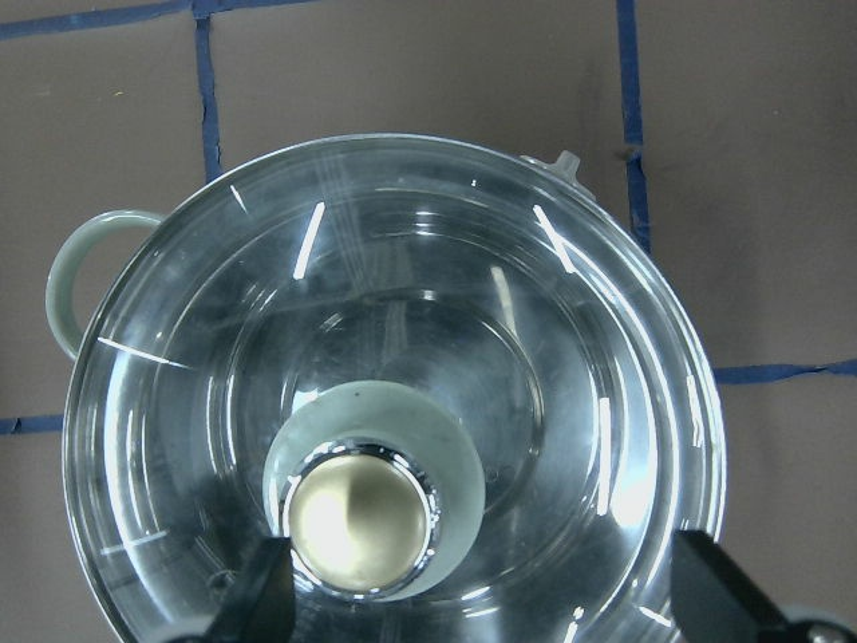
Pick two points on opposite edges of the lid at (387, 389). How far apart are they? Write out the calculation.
True span ≈ 23.1 cm
Endpoints: (71, 389), (714, 389)
Span in pixels = 714 − 71 = 643 px
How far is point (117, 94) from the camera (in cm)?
36.3
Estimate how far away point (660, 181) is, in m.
0.34
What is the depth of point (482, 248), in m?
0.27
